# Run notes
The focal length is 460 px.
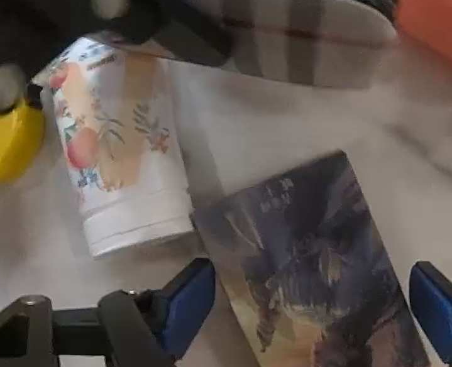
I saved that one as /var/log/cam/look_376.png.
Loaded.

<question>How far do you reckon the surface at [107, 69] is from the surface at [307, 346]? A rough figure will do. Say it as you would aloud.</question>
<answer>Thirteen centimetres</answer>
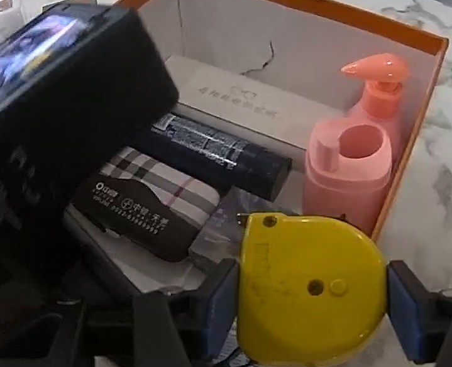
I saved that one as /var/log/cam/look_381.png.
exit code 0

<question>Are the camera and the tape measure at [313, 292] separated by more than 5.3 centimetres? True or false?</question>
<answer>True</answer>
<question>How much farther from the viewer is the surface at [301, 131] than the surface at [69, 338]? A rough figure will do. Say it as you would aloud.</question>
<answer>Twenty-seven centimetres</answer>
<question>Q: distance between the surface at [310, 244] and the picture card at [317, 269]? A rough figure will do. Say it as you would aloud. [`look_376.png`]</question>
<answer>One centimetre</answer>
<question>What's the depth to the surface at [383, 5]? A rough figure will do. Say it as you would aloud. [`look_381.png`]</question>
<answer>Forty-six centimetres</answer>
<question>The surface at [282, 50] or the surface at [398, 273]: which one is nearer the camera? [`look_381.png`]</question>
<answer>The surface at [398, 273]</answer>
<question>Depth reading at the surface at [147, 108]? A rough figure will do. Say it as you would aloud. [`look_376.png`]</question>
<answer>Eighteen centimetres</answer>
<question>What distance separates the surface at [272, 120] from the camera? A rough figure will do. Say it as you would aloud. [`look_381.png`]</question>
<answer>Thirty-six centimetres</answer>
